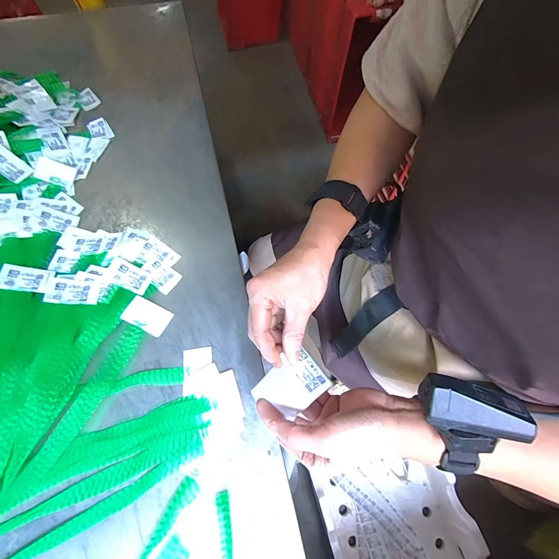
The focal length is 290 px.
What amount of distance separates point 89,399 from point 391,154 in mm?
456

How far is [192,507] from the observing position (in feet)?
1.065

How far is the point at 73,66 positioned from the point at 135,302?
2.278 ft

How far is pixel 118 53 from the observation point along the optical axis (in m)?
0.691

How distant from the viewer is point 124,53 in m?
0.689

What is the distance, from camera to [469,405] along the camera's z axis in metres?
0.203

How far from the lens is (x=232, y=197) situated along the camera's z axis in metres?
1.504

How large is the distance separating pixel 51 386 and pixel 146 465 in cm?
14.4

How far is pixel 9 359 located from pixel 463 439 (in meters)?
0.494

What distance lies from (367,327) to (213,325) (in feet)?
0.718

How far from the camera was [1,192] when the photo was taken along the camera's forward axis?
1.599ft

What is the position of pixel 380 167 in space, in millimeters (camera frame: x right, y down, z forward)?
(108, -119, 304)

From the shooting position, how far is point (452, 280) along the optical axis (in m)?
0.224

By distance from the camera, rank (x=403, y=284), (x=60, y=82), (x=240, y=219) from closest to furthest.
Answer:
1. (x=403, y=284)
2. (x=60, y=82)
3. (x=240, y=219)

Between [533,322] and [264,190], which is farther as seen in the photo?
[264,190]

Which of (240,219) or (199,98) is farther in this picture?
(240,219)

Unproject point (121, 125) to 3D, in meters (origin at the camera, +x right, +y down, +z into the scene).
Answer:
(-0.329, -0.322, 0.594)

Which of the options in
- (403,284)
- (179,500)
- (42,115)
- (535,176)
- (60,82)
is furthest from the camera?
(60,82)

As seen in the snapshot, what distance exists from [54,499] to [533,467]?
47.5 cm

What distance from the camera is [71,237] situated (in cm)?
46.7

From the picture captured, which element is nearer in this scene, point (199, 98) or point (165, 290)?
point (165, 290)

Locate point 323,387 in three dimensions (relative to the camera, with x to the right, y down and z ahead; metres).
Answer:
(0.041, 0.102, 0.268)

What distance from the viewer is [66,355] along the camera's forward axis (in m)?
0.353
